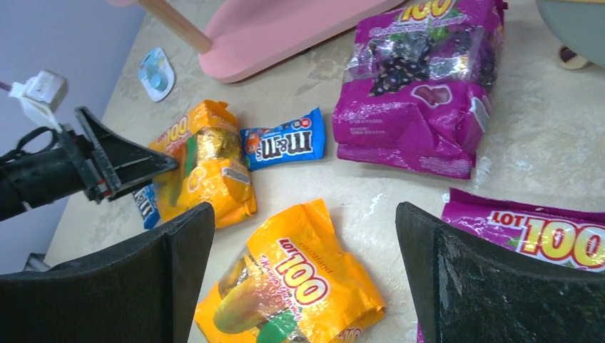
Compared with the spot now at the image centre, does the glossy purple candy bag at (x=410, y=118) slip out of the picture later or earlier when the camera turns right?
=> Later
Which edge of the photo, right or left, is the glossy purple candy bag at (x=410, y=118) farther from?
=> Left
